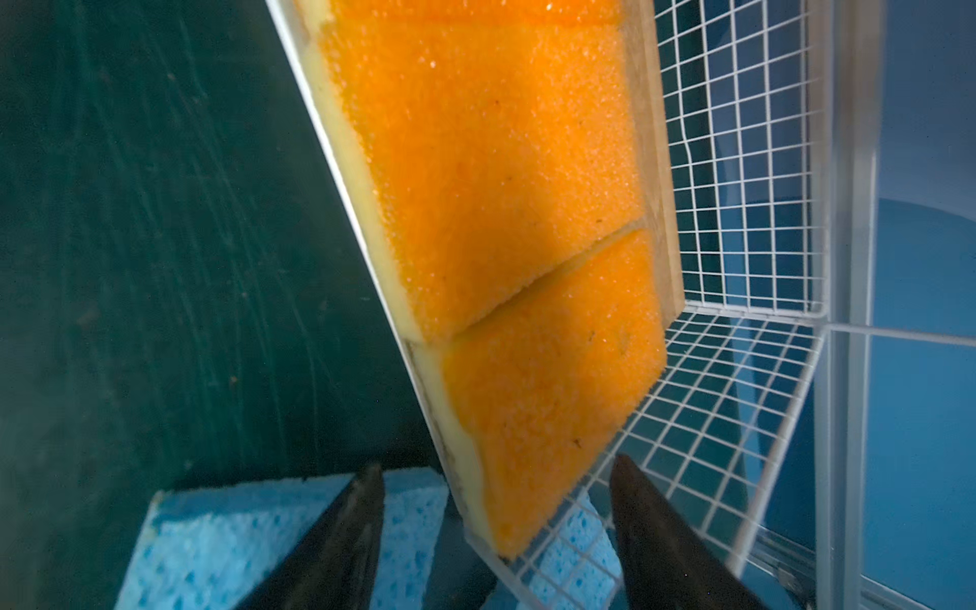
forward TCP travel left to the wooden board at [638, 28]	15.1 centimeters.
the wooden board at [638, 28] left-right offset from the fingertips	Right: 7.9 centimeters.
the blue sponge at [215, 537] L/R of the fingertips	Left.
